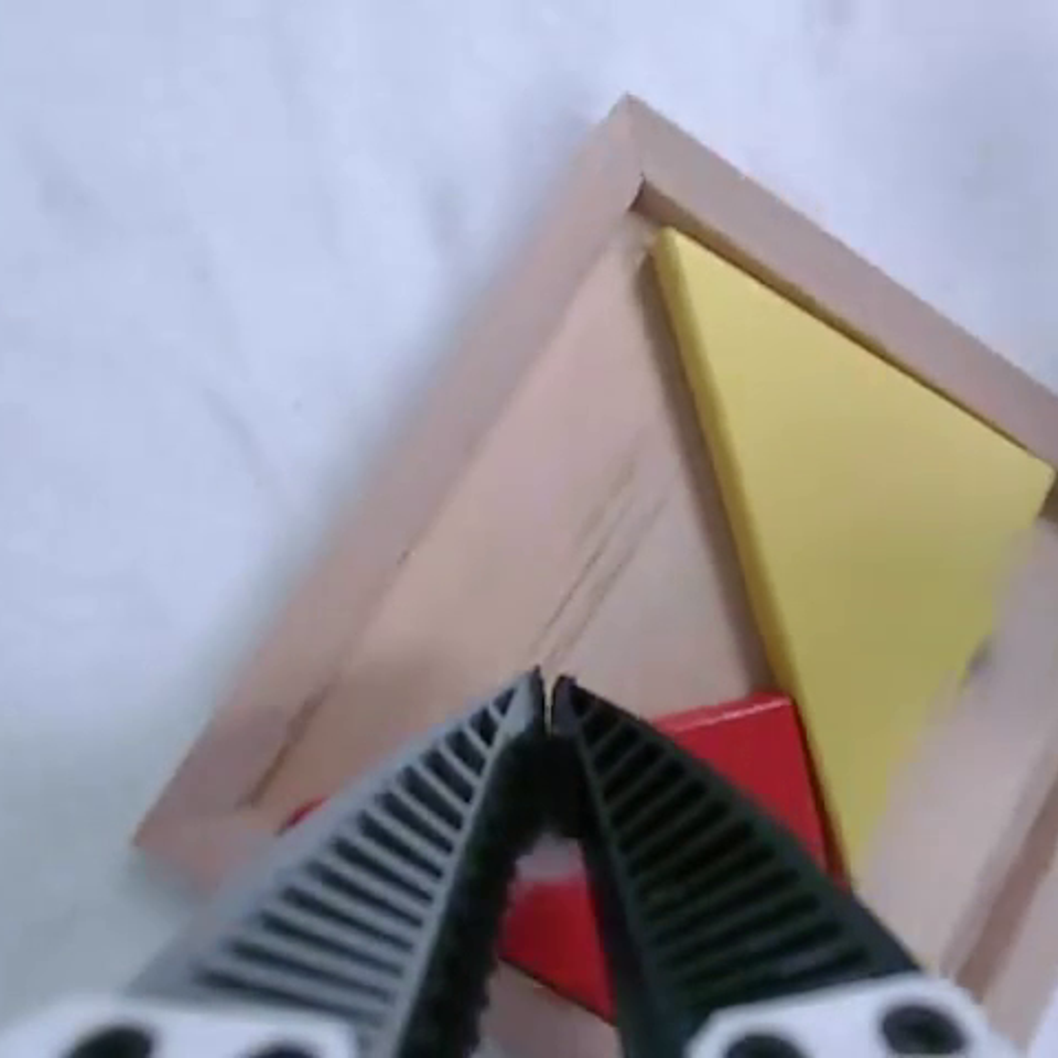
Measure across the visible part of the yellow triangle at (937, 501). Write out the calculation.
Physical size ≈ 5.1 cm
Endpoints: (740, 557), (1050, 470)
Apparent size = √((1050 − 740)² + (557 − 470)²) = 322 px
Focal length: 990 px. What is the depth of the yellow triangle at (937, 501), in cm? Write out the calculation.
Depth = focal length × physical size ÷ apparent size = 990 × 5.1 ÷ 322 = 15.7 cm
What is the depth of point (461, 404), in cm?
14.3
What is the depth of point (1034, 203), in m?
0.161
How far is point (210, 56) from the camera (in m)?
0.141
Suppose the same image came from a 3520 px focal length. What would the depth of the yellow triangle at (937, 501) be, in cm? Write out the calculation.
Depth = focal length × physical size ÷ apparent size = 3520 × 5.1 ÷ 322 = 55.8 cm
